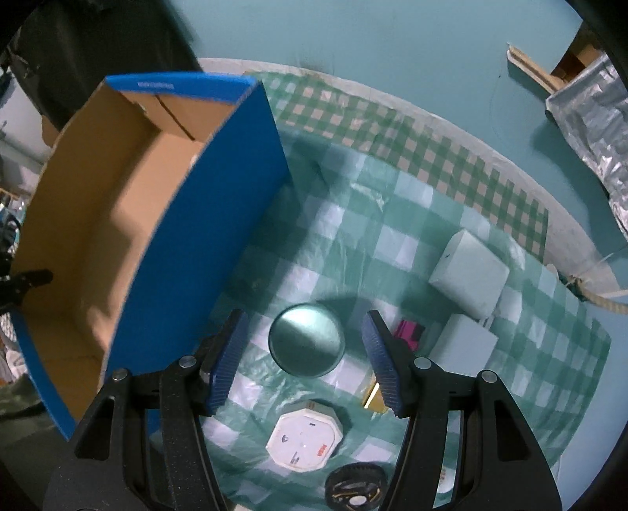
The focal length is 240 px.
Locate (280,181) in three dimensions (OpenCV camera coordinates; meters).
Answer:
(-0.021, -0.062, 0.199)

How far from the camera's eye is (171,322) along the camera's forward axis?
0.138 meters

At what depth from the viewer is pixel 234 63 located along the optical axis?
66.4 cm

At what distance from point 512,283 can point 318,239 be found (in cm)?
19.6

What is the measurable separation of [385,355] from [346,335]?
102mm

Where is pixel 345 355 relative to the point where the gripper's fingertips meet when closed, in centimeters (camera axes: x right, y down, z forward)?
(3.1, 4.3, 4.9)

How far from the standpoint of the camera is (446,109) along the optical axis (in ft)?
1.549

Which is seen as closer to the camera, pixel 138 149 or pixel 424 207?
pixel 424 207

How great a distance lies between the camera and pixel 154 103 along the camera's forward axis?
0.563ft

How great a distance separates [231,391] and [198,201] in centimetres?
16.1

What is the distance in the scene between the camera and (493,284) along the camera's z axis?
0.147 meters

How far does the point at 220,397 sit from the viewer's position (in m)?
0.071

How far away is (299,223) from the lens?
202 millimetres

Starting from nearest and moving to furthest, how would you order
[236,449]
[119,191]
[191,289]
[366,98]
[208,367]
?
1. [208,367]
2. [191,289]
3. [236,449]
4. [119,191]
5. [366,98]

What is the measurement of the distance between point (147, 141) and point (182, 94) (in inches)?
6.25

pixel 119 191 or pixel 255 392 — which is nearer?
pixel 255 392

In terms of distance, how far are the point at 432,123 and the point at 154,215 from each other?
68.1 cm

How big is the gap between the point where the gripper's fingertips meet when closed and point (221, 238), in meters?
0.078

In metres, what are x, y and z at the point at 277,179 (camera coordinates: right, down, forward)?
(-0.022, -0.061, 0.191)

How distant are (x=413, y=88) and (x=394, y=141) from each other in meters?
0.165

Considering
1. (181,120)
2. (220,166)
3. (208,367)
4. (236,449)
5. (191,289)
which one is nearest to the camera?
(208,367)

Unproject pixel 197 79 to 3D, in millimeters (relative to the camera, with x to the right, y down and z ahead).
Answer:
(-68, -111, 113)

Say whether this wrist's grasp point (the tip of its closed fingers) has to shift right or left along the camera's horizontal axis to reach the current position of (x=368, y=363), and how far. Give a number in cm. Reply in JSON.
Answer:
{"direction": "right", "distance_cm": 5.0}

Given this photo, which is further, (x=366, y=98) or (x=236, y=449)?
(x=366, y=98)

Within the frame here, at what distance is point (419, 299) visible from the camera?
180 mm

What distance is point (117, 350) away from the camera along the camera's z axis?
9.1 cm

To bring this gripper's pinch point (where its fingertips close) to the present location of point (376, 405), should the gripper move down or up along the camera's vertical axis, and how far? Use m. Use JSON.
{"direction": "down", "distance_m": 0.082}
